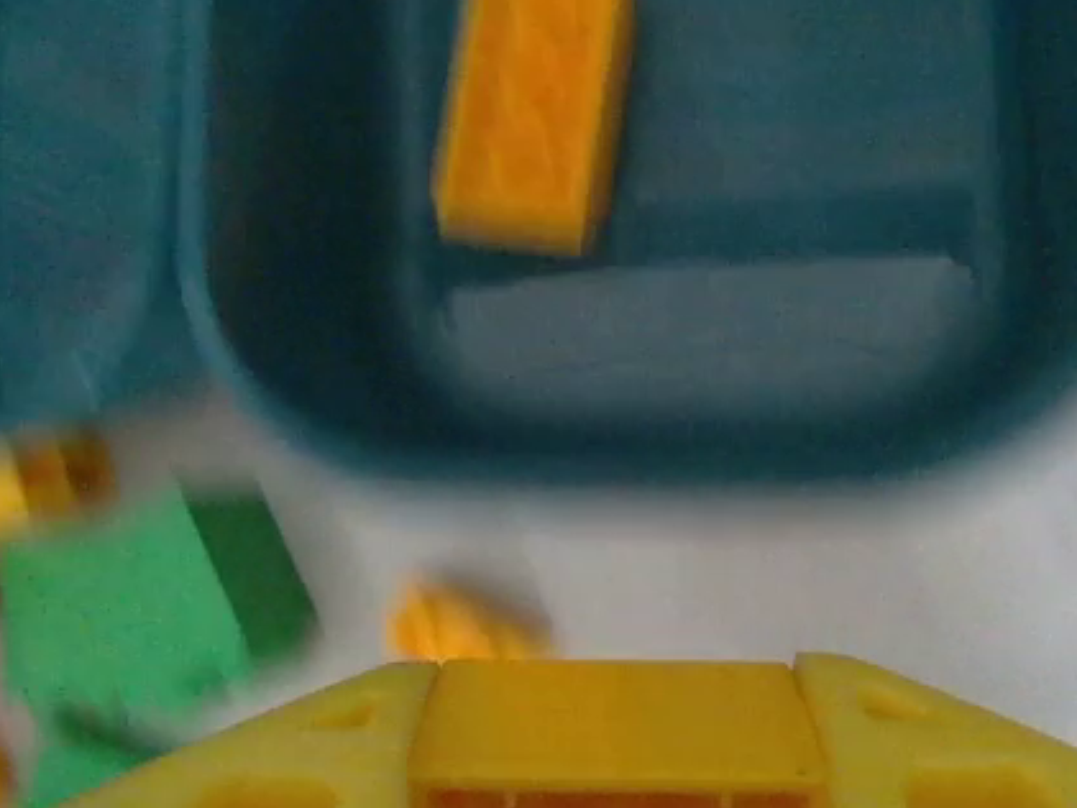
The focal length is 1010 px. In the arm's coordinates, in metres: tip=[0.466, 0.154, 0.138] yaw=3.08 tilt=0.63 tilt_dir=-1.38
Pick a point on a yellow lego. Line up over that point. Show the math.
Yellow lego: pixel (612, 722)
Where the gripper would land: (615, 719)
Error right in the image: about 0.004 m
Error up in the image: about 0.004 m
Image right, in the arm's axes = (cos(yaw), sin(yaw)) = (cos(3.08), sin(3.08)) = (-0.998, 0.062)
Image up, in the arm's axes = (-sin(yaw), cos(yaw)) = (-0.062, -0.998)
Move = error right * image right + error up * image up = 0.004 * (-0.998, 0.062) + 0.004 * (-0.062, -0.998) = (-0.004, -0.004) m
Target = tip + move = (0.466, 0.154) + (-0.004, -0.004) = (0.462, 0.150) m
Distance to move = sqrt((-0.004)^2 + (-0.004)^2) = 0.006 m
Lined up to begin with (within 0.02 m)? 0.006 < 0.02, so yes
